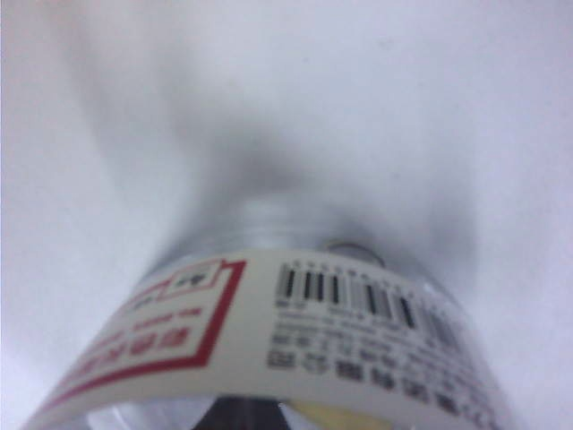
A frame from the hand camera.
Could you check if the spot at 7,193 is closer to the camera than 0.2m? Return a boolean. True
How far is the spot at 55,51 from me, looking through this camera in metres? 0.078m
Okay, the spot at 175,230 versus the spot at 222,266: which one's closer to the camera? The spot at 222,266
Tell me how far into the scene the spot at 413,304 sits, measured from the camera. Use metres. 0.065m
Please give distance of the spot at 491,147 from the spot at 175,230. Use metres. 0.067m
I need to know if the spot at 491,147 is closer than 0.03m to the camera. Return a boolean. False
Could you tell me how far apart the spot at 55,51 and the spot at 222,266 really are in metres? 0.053m
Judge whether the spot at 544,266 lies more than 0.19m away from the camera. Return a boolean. False
